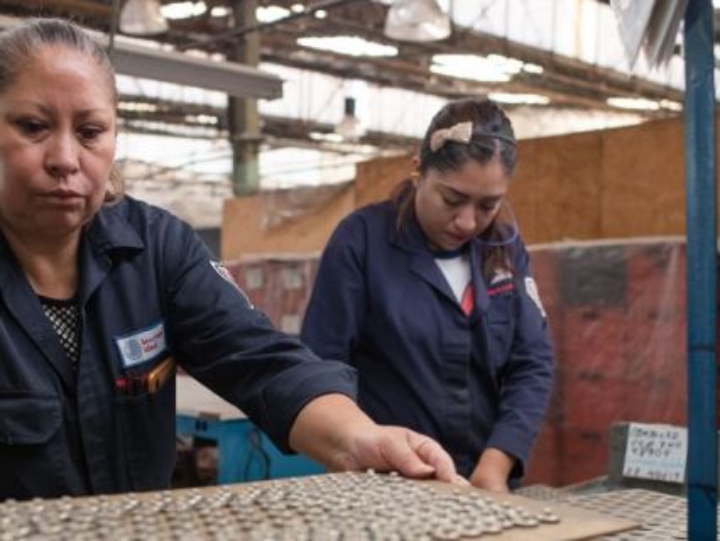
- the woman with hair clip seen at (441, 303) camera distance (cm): 313
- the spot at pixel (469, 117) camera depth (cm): 319
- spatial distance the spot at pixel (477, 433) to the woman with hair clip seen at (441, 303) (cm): 28
